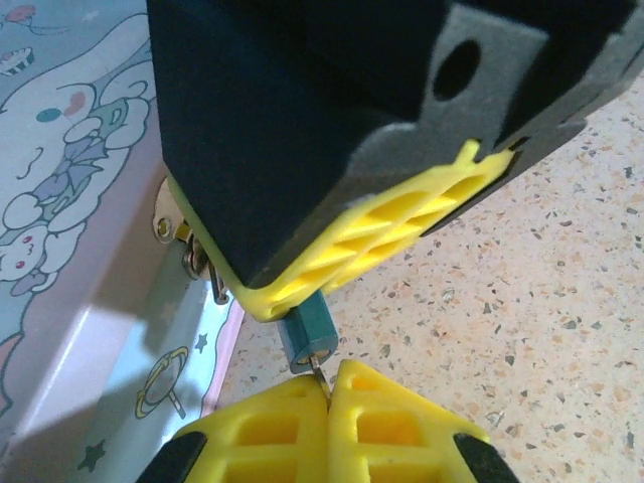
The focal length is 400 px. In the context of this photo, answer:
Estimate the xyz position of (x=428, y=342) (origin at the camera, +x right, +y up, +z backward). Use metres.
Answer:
(0.038, -0.035, -0.136)

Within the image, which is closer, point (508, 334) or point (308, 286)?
point (308, 286)

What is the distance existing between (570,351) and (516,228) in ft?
0.155

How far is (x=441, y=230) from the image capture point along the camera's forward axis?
157 millimetres

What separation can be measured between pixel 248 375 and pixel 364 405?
83 mm

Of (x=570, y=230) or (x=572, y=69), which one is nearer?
(x=572, y=69)

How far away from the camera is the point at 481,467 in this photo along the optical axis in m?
0.054

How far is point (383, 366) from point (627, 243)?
0.319 ft

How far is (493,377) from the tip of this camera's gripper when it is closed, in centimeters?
6.5

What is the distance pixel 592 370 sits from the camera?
122 millimetres

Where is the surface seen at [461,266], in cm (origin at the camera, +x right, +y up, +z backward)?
(5.3, -0.9, -14.8)

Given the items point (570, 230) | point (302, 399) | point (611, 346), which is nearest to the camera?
point (302, 399)

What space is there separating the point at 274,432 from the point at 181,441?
19 millimetres

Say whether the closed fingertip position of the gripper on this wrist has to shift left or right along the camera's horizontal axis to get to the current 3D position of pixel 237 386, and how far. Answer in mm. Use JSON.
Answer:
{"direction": "left", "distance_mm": 31}

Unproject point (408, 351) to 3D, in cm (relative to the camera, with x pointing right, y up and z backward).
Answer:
(3.1, -3.8, -13.6)

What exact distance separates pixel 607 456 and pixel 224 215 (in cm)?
12.5

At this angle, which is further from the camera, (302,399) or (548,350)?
(548,350)

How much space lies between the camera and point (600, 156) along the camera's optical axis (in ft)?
0.518

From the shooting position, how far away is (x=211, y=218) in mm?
72

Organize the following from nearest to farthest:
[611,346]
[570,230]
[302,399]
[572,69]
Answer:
[572,69] < [302,399] < [611,346] < [570,230]

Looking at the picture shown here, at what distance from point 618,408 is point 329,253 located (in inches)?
4.38

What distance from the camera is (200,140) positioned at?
6.8 cm

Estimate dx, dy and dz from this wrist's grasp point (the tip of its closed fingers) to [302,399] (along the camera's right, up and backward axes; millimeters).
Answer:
(-5, 5, 20)

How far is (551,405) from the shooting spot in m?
0.119

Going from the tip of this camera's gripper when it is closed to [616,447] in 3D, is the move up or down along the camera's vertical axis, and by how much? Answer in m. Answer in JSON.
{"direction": "down", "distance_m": 0.024}

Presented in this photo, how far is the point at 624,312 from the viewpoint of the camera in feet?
0.420

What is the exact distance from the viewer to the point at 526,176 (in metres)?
0.160
